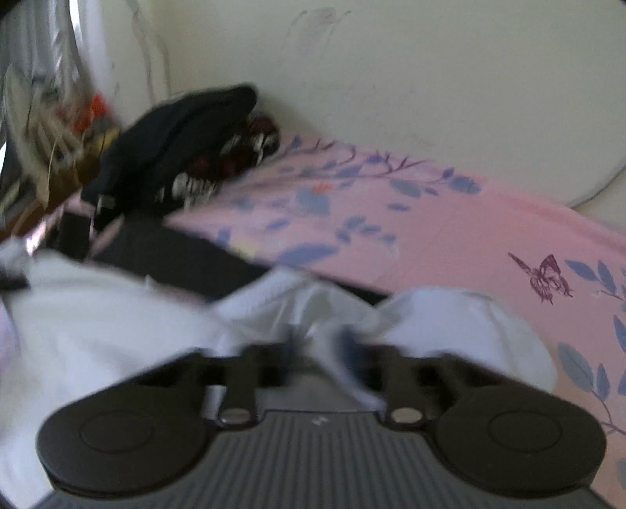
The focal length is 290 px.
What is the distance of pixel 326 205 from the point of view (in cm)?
31.7

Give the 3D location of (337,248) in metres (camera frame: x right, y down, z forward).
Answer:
(0.014, -0.010, 0.260)

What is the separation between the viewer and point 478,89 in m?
0.258

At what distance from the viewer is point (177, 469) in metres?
0.036

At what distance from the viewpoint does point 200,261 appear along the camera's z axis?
0.848 ft

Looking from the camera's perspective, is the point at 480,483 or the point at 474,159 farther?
the point at 474,159

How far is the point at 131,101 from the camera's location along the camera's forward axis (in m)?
0.603

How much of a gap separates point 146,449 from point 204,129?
381 millimetres

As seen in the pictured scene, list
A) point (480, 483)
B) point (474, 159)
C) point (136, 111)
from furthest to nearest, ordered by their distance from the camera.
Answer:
point (136, 111) → point (474, 159) → point (480, 483)

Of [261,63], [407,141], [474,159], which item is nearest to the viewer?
[474,159]

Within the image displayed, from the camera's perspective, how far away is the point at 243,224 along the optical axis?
0.986 feet

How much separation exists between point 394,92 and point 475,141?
125mm

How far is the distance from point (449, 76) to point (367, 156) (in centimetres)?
17.6

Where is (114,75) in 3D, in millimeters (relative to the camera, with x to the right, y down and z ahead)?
(-575, -509, 524)

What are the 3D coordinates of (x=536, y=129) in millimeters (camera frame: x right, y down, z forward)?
(246, -148, 238)

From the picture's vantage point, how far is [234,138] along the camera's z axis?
360 mm

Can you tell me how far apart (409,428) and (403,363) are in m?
0.029

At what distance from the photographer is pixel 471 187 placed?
1.077 feet

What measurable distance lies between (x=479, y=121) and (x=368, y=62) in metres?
0.167

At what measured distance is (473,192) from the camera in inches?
12.77

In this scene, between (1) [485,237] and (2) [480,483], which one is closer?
(2) [480,483]

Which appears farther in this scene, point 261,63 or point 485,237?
point 261,63

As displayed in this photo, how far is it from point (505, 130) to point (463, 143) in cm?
6.2
